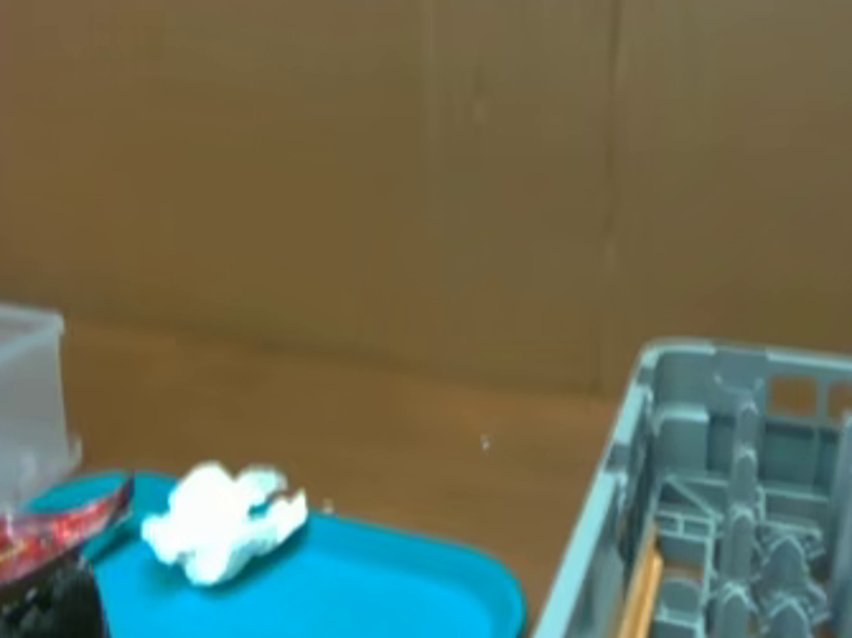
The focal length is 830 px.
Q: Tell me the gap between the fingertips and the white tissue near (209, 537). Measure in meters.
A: Approximately 0.372 meters.
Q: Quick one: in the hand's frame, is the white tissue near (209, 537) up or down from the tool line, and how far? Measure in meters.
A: 0.216 meters down.
